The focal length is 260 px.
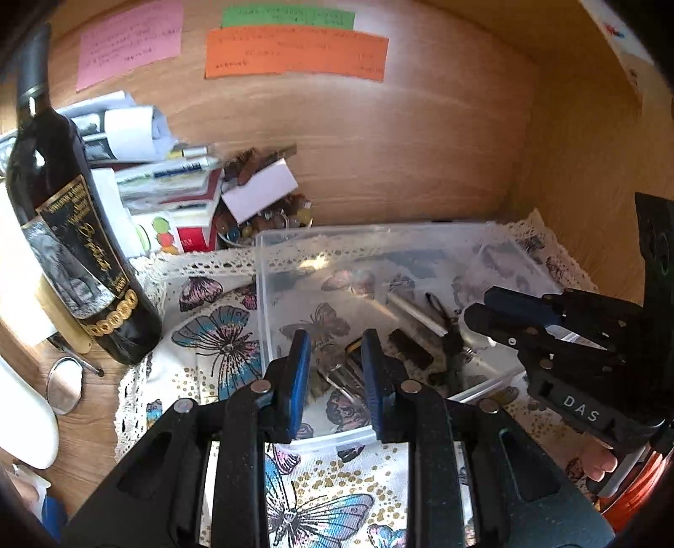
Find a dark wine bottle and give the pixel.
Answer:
(72, 236)

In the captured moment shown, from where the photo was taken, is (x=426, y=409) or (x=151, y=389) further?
(x=151, y=389)

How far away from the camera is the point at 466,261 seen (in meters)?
0.315

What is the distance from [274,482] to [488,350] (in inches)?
8.53

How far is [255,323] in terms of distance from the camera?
21.4 cm

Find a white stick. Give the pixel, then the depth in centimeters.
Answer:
(415, 312), 23.9 centimeters

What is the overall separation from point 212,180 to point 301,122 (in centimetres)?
13.2

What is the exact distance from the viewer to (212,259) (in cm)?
22.4

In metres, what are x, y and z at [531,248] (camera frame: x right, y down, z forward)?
(0.336, -0.042, 0.355)

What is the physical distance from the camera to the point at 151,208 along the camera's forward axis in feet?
0.544

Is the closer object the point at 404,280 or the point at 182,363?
the point at 182,363

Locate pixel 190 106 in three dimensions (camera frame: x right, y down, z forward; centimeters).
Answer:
(-16.2, -18.3, 20.9)

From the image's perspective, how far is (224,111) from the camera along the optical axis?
0.747ft

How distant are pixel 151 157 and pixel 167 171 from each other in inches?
0.82

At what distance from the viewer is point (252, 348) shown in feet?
0.636

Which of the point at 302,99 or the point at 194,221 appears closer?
the point at 194,221

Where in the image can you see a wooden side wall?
(590, 169)

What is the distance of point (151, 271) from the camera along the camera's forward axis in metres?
0.193

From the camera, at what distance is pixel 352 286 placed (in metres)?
0.265

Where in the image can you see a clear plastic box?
(261, 270)

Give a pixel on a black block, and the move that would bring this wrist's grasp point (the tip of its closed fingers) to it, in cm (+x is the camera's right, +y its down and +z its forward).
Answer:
[411, 348], offset (6.4, 3.0, 7.8)

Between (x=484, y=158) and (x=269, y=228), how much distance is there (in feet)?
1.204
